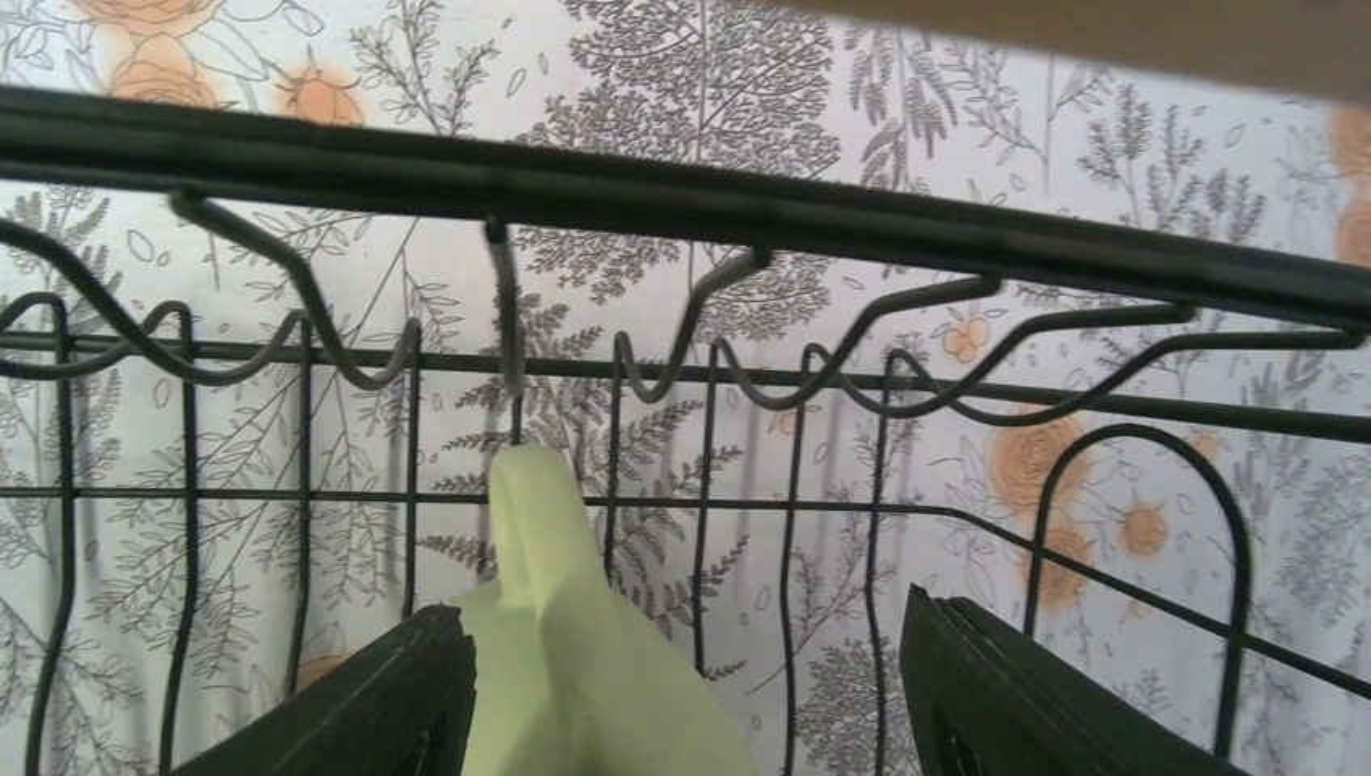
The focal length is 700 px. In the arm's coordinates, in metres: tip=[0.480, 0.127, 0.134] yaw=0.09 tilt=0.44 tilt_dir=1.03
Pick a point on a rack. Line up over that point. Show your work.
Rack: pixel (202, 157)
Spot straight below the gripper: (600, 472)
Error right in the picture ≈ -0.046 m
Error up in the picture ≈ 0.056 m
Picture right, in the arm's axes = (cos(yaw), sin(yaw)) = (cos(0.09), sin(0.09)) = (0.996, 0.090)
Picture up, in the arm's axes = (-sin(yaw), cos(yaw)) = (-0.090, 0.996)
Move = error right × picture right + error up × picture up = -0.046 × (0.996, 0.090) + 0.056 × (-0.090, 0.996) = (-0.051, 0.052) m
Target = tip + move = (0.480, 0.127) + (-0.051, 0.052) = (0.429, 0.179) m
Length of the move = √((-0.051)² + 0.052²) = 0.073 m
Lined up to begin with (within 0.02 m)? 0.073 ≥ 0.02, so no
